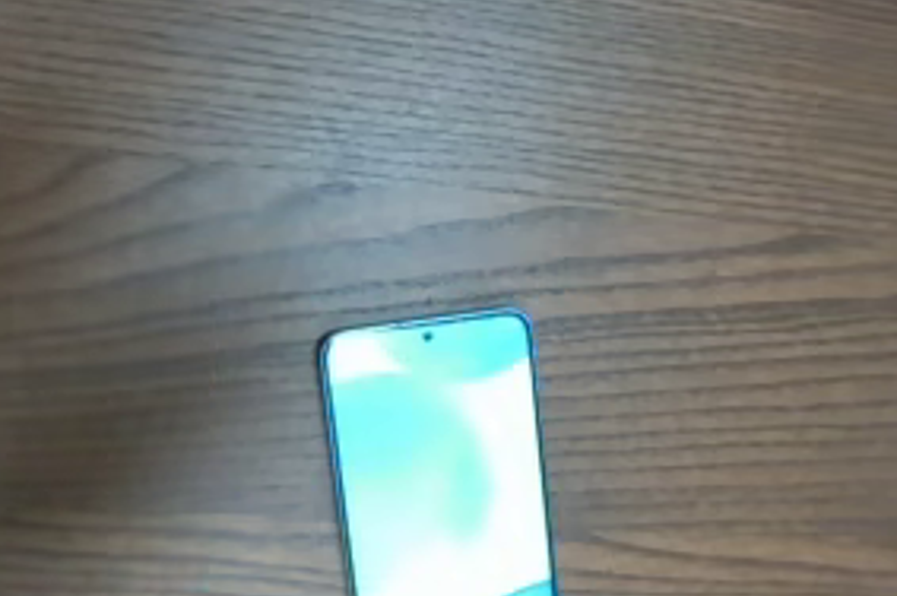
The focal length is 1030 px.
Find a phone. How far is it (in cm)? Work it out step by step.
Pixel: (429, 382)
Endpoints: (345, 547), (550, 521)
Span in pixels = sqrt((550 - 345)^2 + (547 - 521)^2) = 207 px
True span ≈ 7.5 cm
Depth = focal length * true span / span in pixels = 1030 * 7.5 / 207 = 37.3 cm
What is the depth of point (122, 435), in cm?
35.0
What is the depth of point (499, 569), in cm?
37.5
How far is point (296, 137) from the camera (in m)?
0.349
